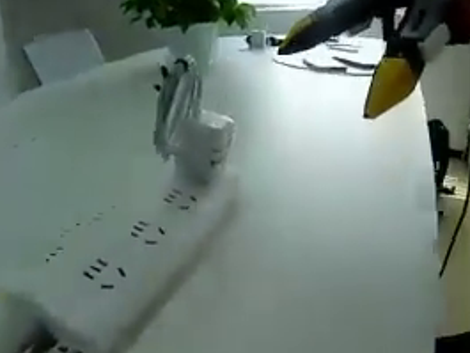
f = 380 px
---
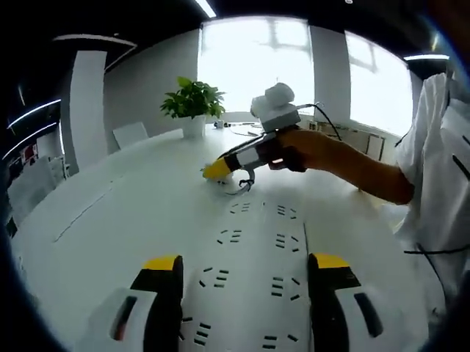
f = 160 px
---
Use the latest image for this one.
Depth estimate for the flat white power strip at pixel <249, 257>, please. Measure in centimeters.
about 11.6 centimeters
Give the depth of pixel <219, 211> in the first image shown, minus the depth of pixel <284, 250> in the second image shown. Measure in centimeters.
17.2 centimeters
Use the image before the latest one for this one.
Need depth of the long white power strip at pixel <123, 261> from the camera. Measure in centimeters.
about 22.2 centimeters
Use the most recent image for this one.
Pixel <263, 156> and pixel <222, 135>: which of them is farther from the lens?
pixel <222, 135>
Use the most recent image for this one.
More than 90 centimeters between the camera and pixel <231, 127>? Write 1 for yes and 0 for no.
1
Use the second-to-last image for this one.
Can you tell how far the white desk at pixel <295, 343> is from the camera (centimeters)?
about 18.5 centimeters
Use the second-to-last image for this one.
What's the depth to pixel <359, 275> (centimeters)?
about 22.9 centimeters
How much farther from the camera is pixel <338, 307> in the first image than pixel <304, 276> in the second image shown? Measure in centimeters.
10.5 centimeters
